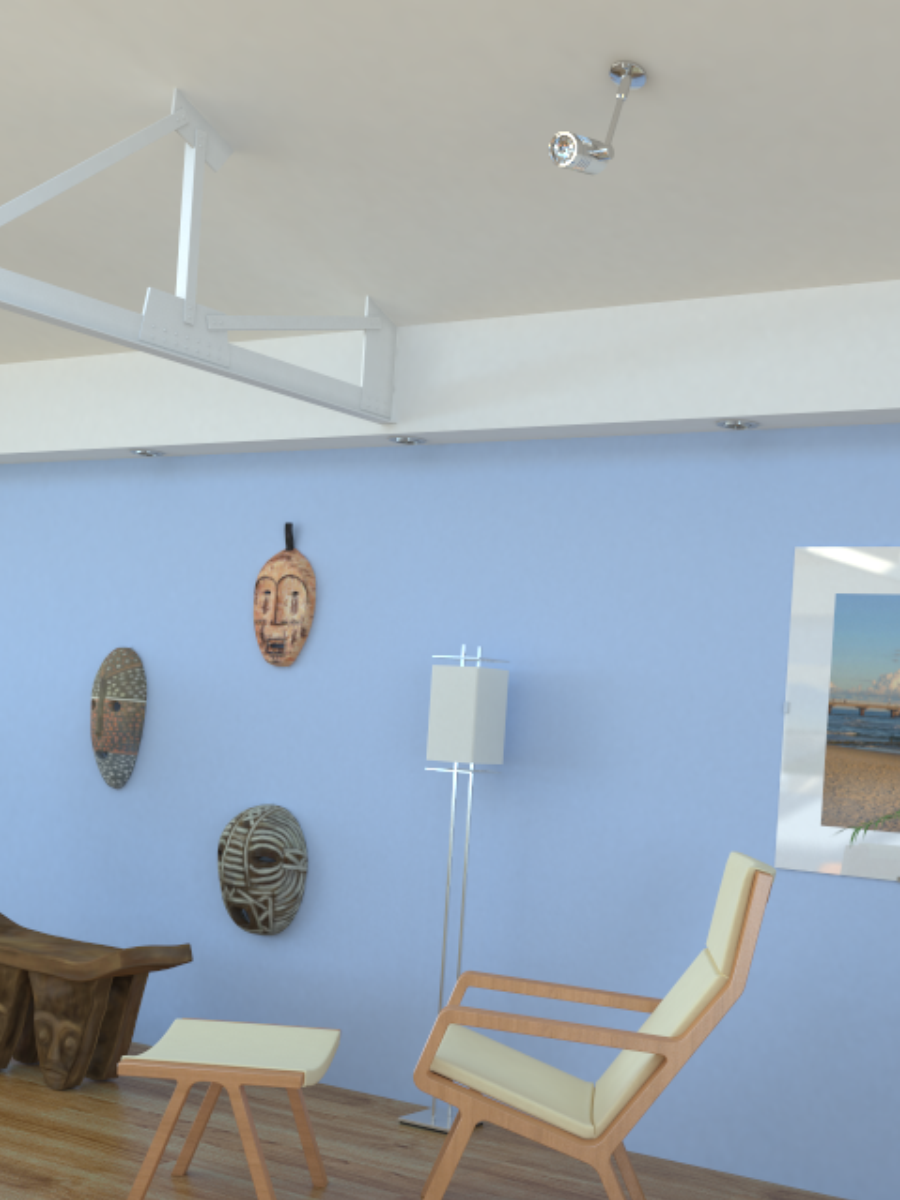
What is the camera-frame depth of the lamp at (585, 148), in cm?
399.3
